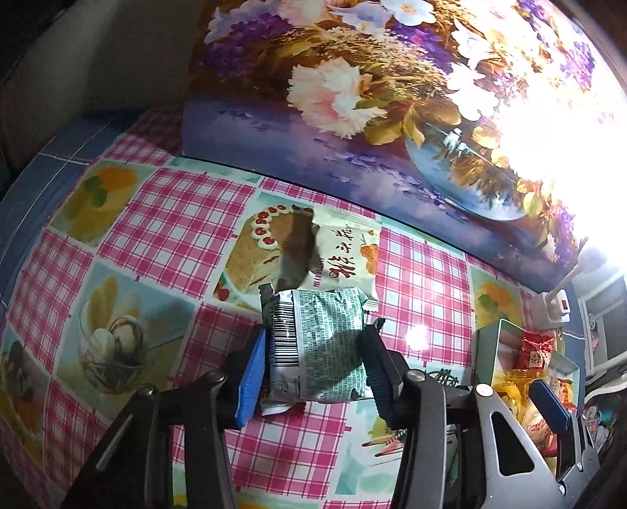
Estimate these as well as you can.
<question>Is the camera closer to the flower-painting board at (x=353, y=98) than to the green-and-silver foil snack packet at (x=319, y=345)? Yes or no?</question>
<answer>no</answer>
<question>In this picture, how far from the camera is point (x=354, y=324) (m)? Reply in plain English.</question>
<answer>About 0.127m.</answer>
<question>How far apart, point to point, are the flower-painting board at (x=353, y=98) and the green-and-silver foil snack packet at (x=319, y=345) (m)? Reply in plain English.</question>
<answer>Looks like 0.195m.</answer>
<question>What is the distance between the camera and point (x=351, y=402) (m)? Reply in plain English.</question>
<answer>Estimated at 0.154m.</answer>
